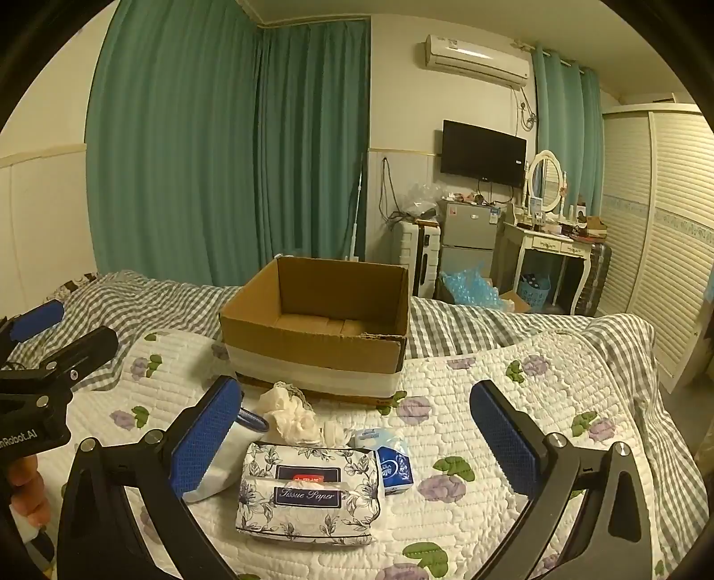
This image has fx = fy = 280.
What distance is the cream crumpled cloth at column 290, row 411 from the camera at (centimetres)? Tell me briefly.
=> 26.1cm, roughly.
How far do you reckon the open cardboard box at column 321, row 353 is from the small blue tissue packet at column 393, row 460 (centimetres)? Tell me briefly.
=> roughly 13.5cm
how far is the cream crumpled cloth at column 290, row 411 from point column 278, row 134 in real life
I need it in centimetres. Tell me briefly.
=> Roughly 223.5cm in a straight line.
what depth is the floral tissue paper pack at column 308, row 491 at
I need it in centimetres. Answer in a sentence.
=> It's 17.1cm away.
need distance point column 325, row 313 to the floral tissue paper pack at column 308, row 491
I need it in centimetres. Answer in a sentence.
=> My estimate is 32.8cm.
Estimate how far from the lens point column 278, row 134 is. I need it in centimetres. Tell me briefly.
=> Roughly 187.1cm from the viewpoint.
